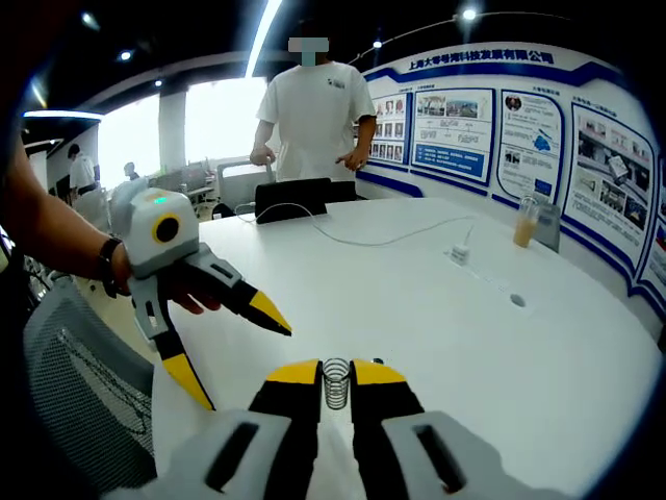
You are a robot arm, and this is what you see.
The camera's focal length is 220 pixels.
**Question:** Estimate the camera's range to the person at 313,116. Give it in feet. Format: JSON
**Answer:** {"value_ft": 2.7}

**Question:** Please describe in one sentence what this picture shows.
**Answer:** A gripper with yellow-tipped fingers holds a metal coil over a white table, while a person at the left holds a similar gripper and another person in a white T-shirt stands on the far side of the table.

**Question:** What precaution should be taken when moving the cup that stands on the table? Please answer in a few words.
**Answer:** Keep it upright to avoid spilling.

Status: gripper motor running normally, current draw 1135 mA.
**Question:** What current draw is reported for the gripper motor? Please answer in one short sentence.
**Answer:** The reported current draw is 1135 mA.

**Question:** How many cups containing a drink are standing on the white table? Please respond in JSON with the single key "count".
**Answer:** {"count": 1}

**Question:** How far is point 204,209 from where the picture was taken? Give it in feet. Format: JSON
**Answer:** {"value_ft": 10.6}

